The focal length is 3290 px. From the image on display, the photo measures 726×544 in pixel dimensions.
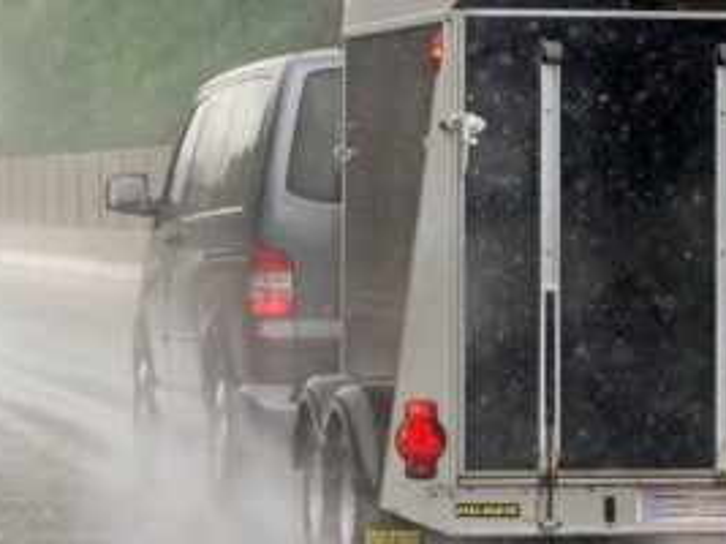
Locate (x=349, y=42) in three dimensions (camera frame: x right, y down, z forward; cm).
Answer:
(-5, -80, 1150)

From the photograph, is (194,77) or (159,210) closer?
(159,210)

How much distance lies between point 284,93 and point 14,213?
59.2 metres

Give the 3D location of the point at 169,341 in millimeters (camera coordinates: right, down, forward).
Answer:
(-943, 339, 16171)

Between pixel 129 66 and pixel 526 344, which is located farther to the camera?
pixel 129 66

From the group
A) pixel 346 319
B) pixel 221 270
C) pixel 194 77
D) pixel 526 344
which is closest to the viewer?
pixel 526 344

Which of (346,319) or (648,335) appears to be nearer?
(648,335)

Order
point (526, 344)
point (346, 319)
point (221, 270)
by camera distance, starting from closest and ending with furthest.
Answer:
point (526, 344) < point (346, 319) < point (221, 270)

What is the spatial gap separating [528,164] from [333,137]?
4.45m

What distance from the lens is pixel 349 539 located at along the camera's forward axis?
1111cm

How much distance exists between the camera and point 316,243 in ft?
45.2

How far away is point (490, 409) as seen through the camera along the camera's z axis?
9611 mm

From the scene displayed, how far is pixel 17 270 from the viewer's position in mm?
58682

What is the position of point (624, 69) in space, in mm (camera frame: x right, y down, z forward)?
(763, -593, 9597)

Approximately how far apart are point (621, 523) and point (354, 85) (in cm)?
237

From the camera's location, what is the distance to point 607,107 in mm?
9608

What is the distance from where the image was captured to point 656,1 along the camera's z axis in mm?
9647

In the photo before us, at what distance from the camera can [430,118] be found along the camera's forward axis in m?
9.89

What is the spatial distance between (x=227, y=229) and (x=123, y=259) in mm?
31497

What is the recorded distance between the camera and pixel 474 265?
9559mm

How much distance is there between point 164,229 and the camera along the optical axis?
53.4 ft

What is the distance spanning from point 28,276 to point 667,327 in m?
46.5

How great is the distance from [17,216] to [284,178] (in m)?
58.7
